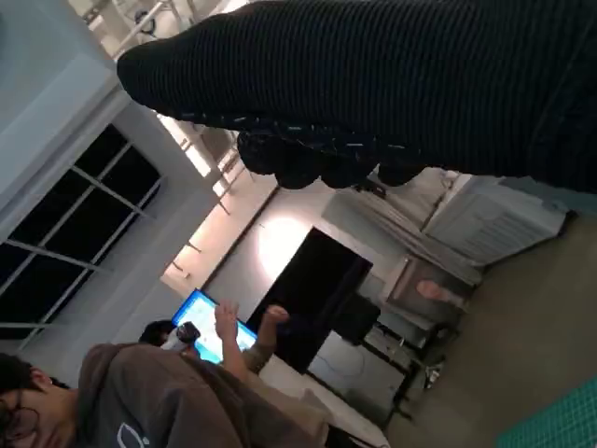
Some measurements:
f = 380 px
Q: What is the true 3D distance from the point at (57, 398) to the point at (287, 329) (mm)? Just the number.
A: 3264
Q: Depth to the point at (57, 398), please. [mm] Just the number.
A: 673
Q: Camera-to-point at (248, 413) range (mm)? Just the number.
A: 656
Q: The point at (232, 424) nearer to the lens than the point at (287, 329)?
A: yes
